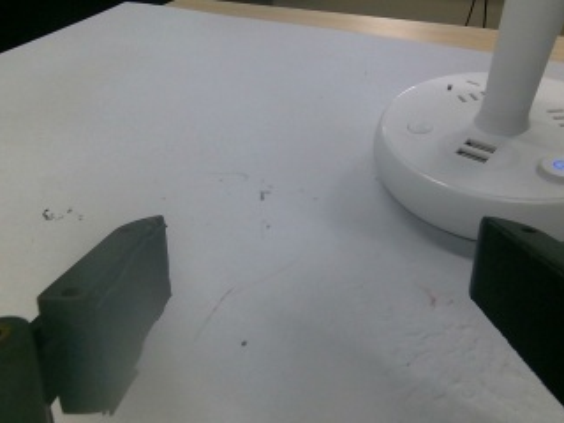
What is the depth value of the surface at (210, 150)? Roughly is fine.
The surface at (210, 150) sits about 254mm away.
Check whether the plain round button located at (418, 127) lies at a greater depth than the lit power button located at (561, 164). Answer yes or no.
Yes
Tell which is farther away: the surface at (443, 249) or the surface at (279, 395).
The surface at (443, 249) lies farther out.
